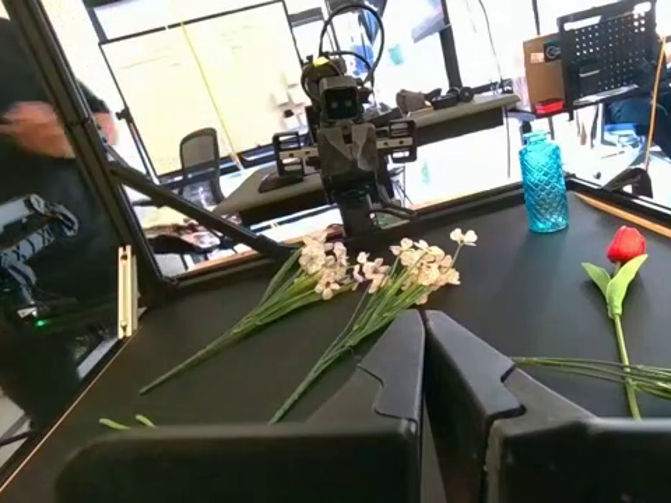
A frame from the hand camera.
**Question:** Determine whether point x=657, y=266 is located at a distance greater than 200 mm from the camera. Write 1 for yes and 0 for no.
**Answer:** 1

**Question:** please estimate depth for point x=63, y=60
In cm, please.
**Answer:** about 68.3 cm

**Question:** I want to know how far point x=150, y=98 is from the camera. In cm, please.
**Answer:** about 303.8 cm

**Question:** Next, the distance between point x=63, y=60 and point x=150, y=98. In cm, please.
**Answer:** about 258.3 cm

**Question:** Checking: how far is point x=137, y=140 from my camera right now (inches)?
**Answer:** about 122.2 in

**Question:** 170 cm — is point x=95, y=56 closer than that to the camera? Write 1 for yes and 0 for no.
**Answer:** 0

